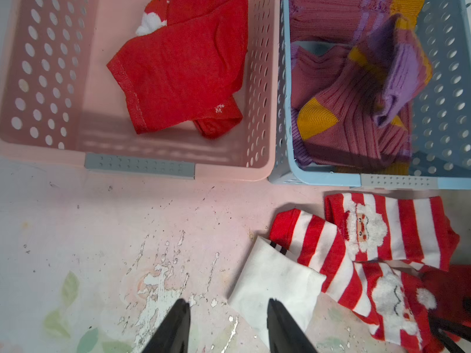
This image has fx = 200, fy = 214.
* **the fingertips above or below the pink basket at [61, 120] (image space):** below
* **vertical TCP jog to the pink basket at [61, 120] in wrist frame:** up: 2in
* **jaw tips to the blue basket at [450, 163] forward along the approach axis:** 6in
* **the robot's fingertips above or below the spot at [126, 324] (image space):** above
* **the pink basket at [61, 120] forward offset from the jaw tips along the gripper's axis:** 6in
